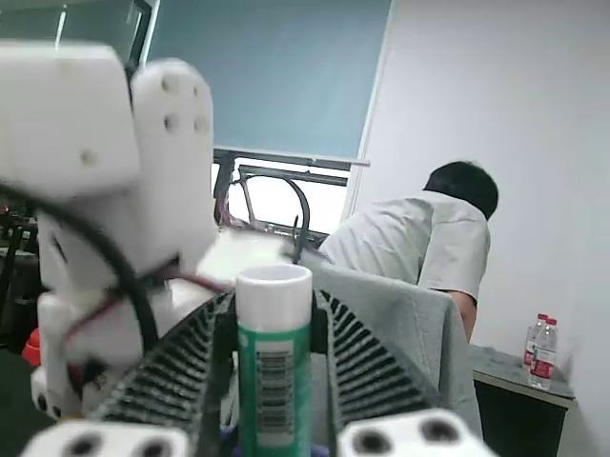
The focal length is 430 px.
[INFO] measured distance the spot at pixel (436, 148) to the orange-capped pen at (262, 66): no orange-capped pen visible
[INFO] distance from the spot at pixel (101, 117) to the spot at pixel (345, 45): 2.59 metres
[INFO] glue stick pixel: (274, 371)
